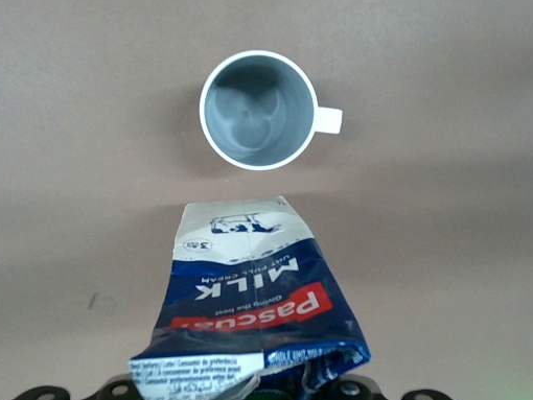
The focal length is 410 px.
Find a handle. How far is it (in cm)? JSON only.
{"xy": [327, 116], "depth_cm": 30.1}
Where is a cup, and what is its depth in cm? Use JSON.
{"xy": [262, 116], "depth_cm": 37.5}
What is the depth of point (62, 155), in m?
0.356
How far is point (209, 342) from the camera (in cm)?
11.9
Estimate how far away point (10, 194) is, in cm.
35.8
